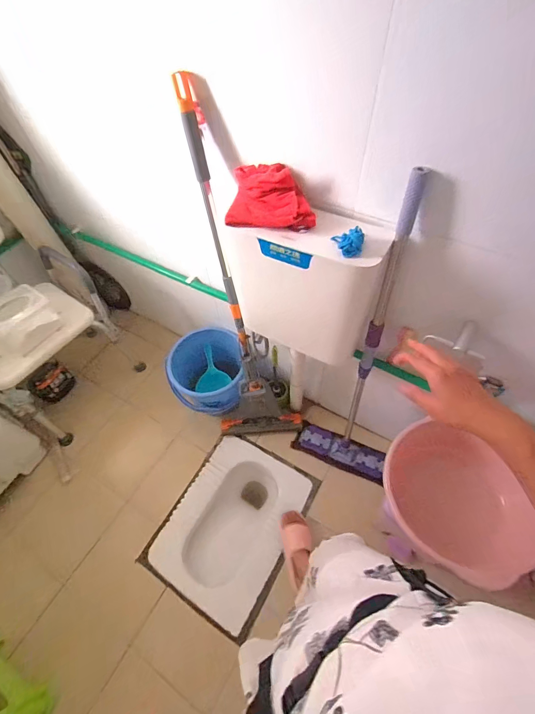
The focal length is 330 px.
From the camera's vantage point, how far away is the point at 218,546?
1180mm

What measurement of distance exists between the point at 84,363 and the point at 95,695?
1.180 m

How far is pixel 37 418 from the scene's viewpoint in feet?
4.126

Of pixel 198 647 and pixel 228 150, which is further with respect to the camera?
pixel 198 647

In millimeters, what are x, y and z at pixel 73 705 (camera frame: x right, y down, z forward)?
(-584, 1046, 980)

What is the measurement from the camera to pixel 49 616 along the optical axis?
1.096 meters

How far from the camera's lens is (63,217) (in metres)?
1.332

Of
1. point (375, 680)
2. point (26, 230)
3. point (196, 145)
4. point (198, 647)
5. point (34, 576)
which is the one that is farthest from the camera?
point (26, 230)

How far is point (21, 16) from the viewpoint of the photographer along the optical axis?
88.7cm

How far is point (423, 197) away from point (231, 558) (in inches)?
48.16

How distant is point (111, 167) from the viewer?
1205mm

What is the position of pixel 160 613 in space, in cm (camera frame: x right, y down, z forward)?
(-34.4, 82.8, 105.4)

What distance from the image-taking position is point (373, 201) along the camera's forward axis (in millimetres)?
608

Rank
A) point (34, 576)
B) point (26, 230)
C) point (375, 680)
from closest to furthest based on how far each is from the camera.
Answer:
point (375, 680) → point (34, 576) → point (26, 230)

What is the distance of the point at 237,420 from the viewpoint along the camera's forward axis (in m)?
1.388

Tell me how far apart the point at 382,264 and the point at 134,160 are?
104.7 centimetres

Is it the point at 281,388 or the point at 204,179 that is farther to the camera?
the point at 281,388

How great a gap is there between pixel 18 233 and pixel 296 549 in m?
1.554

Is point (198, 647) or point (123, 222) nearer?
point (198, 647)

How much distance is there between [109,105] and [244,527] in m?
1.521

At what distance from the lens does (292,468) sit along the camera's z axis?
1.297 metres

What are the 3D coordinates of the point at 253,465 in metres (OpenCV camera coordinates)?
(-0.058, 0.439, 1.323)

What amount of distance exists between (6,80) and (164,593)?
1676mm
